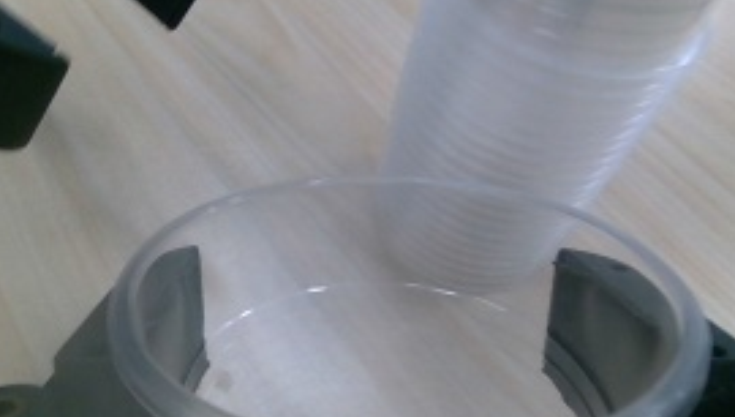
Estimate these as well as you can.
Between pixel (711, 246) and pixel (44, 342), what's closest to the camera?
Pixel (44, 342) is in front.
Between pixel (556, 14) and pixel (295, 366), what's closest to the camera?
Pixel (556, 14) is in front.
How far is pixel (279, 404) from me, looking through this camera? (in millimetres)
About 162 mm.
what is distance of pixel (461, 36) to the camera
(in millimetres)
I'd say 148 mm.
